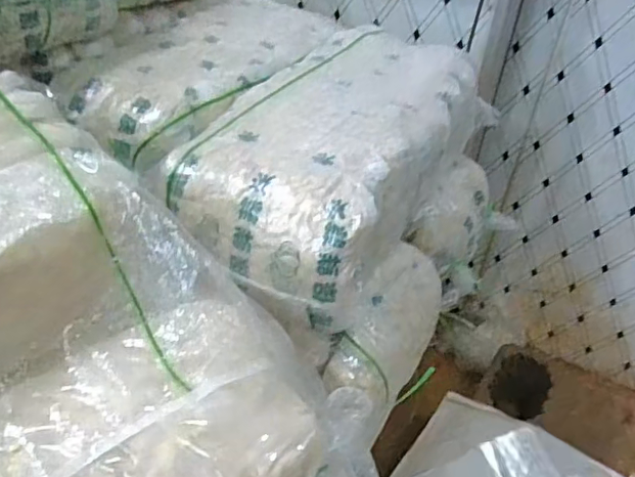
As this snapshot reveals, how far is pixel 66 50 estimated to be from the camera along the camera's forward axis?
3.067ft

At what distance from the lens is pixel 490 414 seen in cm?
143.1

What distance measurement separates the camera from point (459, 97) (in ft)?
3.053

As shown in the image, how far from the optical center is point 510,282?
6.124 feet

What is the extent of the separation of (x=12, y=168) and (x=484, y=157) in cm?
136.5

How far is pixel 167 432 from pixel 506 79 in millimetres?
1376

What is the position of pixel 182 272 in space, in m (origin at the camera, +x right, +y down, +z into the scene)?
(-0.129, 0.033, 0.545)

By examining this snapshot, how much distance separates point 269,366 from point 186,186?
27.6 centimetres

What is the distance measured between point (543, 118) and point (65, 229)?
137.8 centimetres

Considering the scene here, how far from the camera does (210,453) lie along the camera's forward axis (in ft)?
1.616

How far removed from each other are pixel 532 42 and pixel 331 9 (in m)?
0.529

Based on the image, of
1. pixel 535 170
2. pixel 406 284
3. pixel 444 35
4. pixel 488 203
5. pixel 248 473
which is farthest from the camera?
pixel 535 170

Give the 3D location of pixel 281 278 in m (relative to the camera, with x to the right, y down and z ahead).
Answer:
(-0.043, 0.049, 0.694)

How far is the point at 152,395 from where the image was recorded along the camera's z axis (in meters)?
0.506

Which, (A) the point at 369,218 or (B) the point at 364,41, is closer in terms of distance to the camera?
(A) the point at 369,218

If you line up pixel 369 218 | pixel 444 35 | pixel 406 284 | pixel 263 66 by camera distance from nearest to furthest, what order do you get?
pixel 369 218 < pixel 406 284 < pixel 263 66 < pixel 444 35

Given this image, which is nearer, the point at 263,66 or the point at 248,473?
the point at 248,473

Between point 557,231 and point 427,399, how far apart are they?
2.090 feet

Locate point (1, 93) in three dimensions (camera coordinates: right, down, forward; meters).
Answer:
(-0.367, -0.168, 0.665)

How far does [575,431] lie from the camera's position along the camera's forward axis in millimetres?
1430

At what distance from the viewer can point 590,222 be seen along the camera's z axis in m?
1.666

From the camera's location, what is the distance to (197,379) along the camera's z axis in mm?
522

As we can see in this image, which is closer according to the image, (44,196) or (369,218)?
(44,196)
